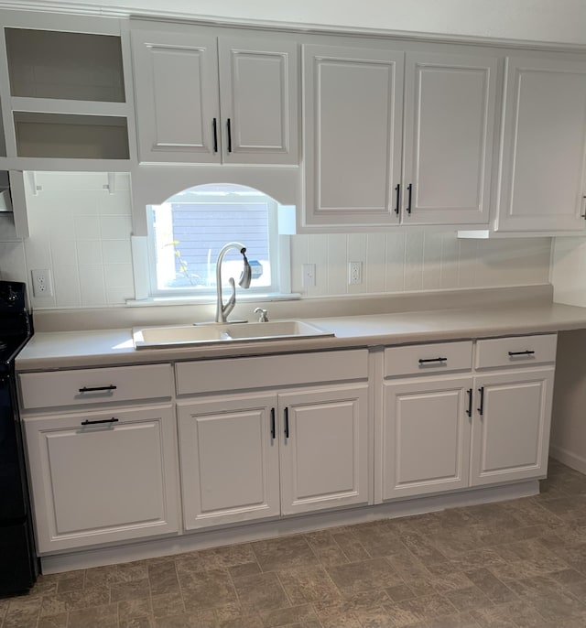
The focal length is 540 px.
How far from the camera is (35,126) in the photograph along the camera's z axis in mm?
2227

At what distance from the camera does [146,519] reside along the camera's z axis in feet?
7.07

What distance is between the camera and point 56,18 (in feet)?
6.62

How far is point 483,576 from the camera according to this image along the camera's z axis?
2.10m

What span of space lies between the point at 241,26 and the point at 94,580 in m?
2.27

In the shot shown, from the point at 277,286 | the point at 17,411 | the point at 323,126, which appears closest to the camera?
the point at 17,411

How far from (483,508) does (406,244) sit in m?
1.38

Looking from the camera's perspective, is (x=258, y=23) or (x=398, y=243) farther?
(x=398, y=243)

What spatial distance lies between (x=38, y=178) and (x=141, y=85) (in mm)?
652

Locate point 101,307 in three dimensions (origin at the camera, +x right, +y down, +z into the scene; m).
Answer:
(-0.89, -0.03, 2.50)

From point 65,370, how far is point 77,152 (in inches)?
37.6

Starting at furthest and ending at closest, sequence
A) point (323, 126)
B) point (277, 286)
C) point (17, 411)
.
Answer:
point (277, 286) → point (323, 126) → point (17, 411)

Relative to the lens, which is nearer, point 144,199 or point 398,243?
point 144,199

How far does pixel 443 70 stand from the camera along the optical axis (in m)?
2.40

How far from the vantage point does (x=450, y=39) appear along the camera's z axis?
7.83ft

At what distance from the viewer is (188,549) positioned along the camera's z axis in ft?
7.47

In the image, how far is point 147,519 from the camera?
2158mm

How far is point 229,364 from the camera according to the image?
2137mm

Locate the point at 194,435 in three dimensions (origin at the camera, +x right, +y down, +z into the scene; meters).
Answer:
(-0.39, 0.49, 2.15)

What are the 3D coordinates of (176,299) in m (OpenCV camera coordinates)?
(-0.56, -0.07, 2.59)

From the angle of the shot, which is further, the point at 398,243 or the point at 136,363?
the point at 398,243

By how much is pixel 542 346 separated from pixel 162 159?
189 cm

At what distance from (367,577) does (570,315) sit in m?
1.61
